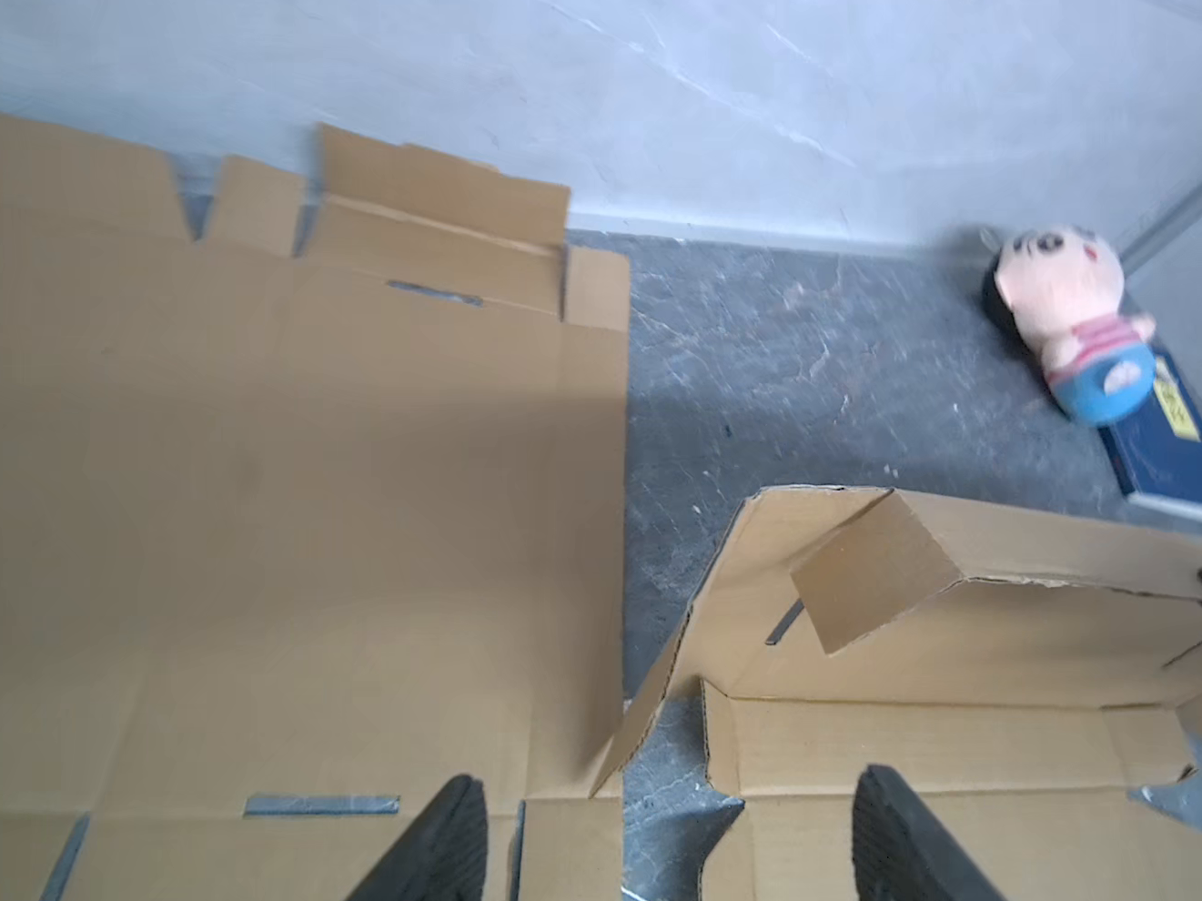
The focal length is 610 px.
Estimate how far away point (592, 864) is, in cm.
26.9
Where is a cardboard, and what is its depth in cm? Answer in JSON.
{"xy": [214, 494], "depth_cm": 29.5}
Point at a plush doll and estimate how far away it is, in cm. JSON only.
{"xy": [1057, 270], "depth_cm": 51.7}
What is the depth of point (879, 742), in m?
0.348
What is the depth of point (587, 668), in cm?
31.4
